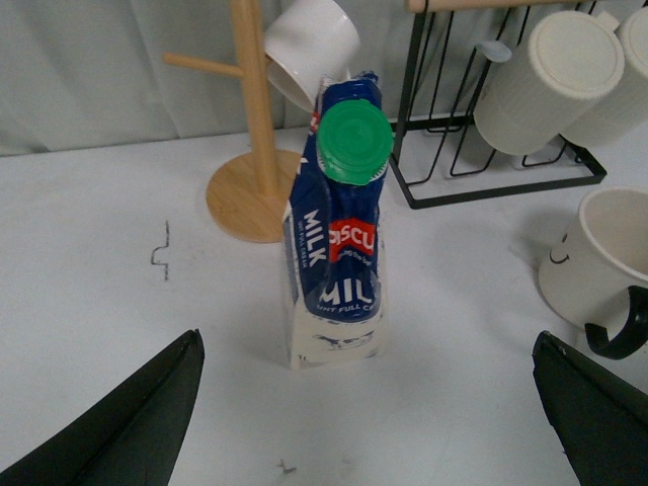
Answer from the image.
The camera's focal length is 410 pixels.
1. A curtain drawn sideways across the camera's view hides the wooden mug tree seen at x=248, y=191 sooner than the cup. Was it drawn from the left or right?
left
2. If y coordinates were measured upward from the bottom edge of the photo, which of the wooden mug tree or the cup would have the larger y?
the wooden mug tree
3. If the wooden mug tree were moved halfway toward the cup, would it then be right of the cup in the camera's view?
no
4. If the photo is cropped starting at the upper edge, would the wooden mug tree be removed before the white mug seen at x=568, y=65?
no
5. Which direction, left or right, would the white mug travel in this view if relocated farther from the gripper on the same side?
right
